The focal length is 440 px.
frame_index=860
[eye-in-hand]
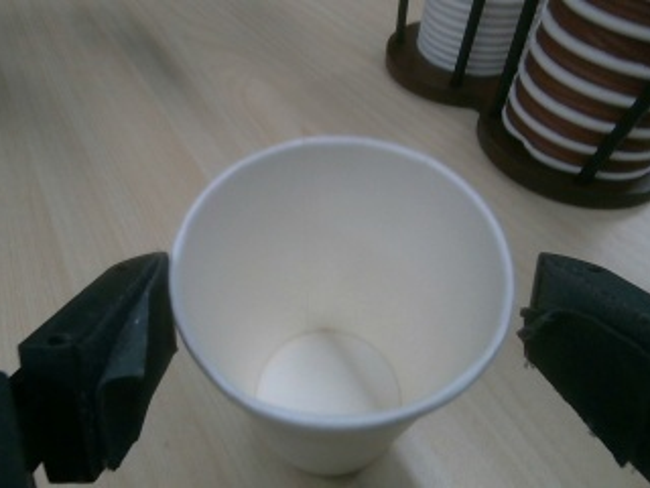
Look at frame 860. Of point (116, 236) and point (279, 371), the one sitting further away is point (116, 236).
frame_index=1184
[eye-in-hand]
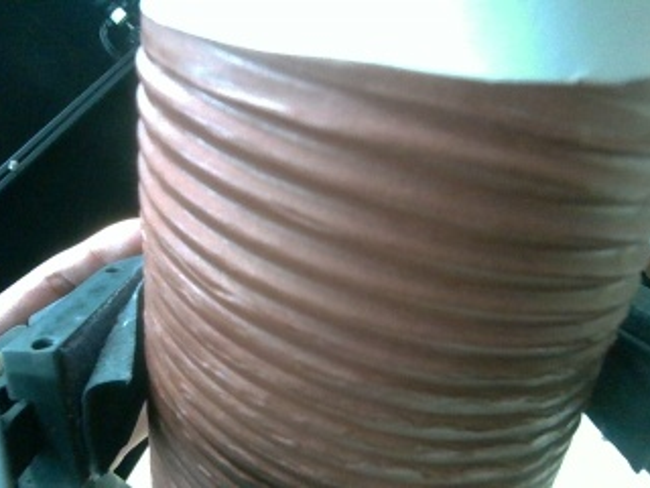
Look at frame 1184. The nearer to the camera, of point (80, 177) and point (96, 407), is point (96, 407).
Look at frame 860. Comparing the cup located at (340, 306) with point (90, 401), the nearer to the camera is point (90, 401).
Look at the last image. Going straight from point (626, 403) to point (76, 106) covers one hundred forty-one centimetres.
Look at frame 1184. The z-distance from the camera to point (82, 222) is one hundred twenty-three centimetres.
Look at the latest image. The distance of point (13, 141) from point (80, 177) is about eighteen centimetres.
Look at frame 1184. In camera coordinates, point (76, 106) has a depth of one hundred twenty centimetres.
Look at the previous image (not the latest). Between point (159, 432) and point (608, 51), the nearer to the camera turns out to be point (159, 432).
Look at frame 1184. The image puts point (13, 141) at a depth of one hundred twelve centimetres.
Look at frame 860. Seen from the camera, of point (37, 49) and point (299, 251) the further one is point (37, 49).
